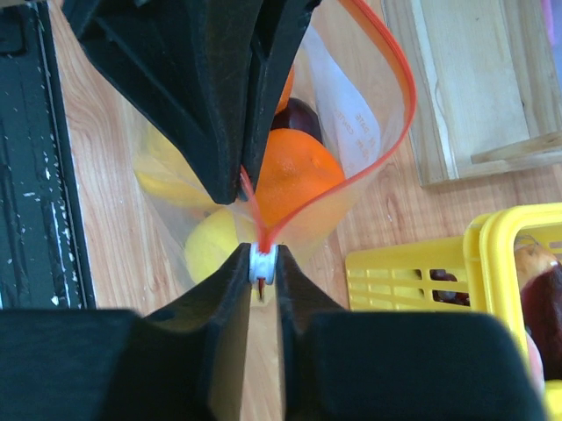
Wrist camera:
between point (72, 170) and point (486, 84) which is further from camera point (486, 84)
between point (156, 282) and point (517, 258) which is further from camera point (517, 258)
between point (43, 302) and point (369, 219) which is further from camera point (369, 219)
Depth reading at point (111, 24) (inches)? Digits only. 3.9
